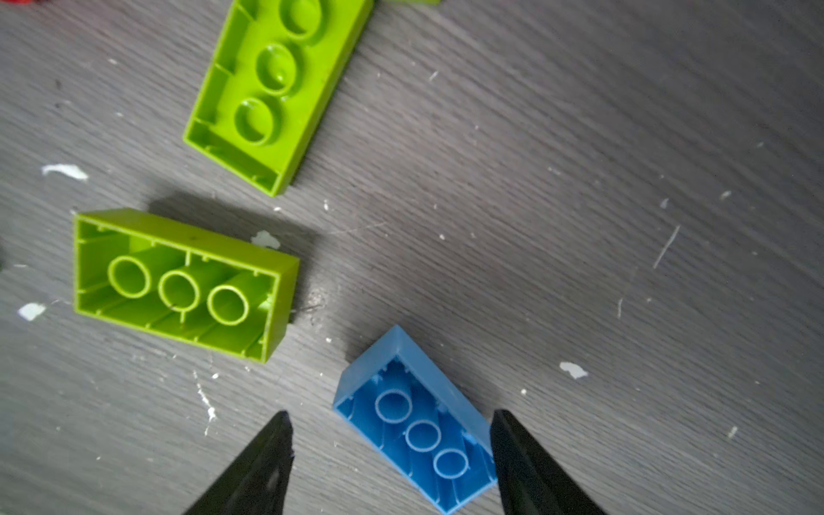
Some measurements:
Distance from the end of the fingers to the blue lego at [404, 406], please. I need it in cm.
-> 1.1 centimeters
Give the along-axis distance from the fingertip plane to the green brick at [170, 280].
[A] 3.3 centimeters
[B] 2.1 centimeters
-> [B] 2.1 centimeters
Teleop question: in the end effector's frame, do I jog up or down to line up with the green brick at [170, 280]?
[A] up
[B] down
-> [A] up
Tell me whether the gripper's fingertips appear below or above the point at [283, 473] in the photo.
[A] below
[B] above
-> [B] above
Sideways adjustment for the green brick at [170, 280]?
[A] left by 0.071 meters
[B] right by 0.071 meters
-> [A] left by 0.071 meters
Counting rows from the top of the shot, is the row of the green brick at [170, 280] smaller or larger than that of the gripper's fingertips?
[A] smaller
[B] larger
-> [A] smaller
